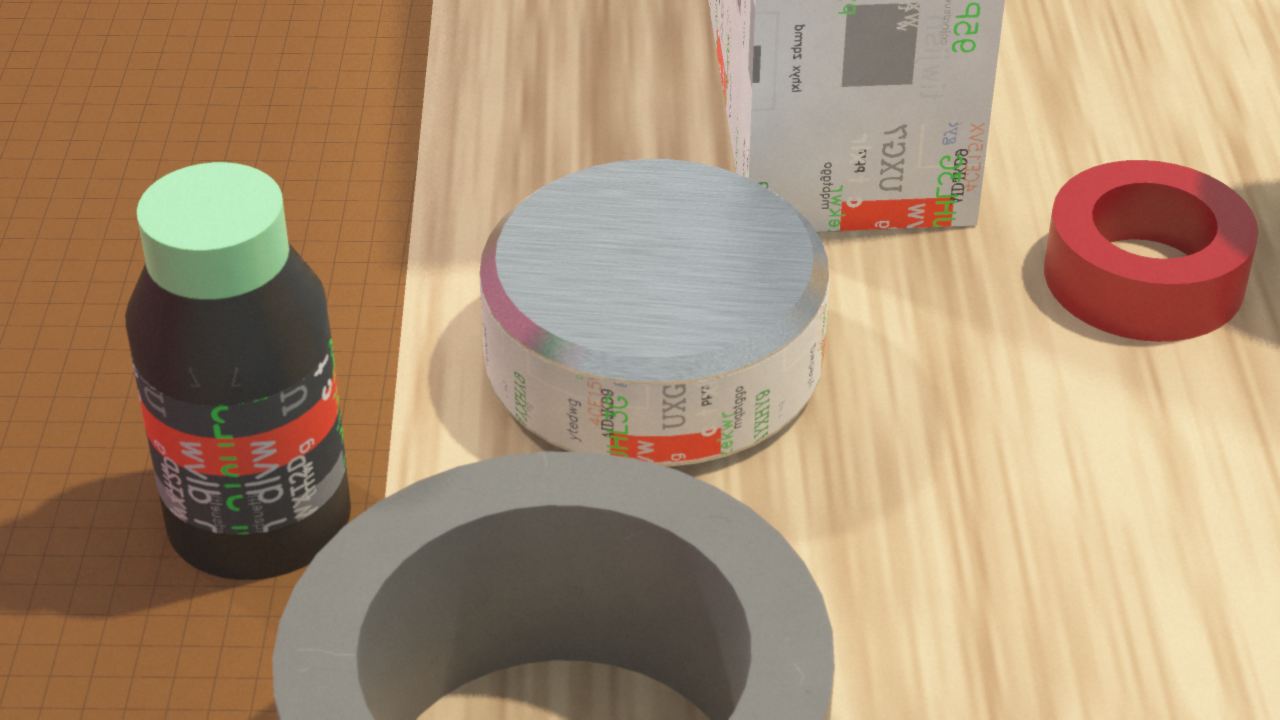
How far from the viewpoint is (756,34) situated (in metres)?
0.565

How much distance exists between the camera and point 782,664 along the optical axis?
1.413 feet

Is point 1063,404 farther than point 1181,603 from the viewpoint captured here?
Yes

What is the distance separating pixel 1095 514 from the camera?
529 mm

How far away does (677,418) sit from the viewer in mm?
525

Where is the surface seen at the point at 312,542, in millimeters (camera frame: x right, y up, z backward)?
(-75, -42, -514)

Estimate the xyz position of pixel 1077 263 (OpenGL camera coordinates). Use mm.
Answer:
(111, 25, -573)

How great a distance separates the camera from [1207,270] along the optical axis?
567 millimetres

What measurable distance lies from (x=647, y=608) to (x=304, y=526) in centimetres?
8.5

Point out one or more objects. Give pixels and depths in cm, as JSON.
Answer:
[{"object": "can", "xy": [654, 311], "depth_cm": 53.0}, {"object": "bottle", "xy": [235, 376], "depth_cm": 47.3}]

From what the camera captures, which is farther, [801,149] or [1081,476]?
[801,149]

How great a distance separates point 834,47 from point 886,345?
0.077 m

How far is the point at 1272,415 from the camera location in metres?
0.554

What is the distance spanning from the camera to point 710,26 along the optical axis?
686 millimetres

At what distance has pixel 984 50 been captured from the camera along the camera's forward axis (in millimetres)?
573

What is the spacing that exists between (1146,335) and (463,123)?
204 millimetres

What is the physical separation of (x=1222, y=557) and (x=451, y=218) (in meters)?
0.225

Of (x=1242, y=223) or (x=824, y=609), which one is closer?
(x=824, y=609)
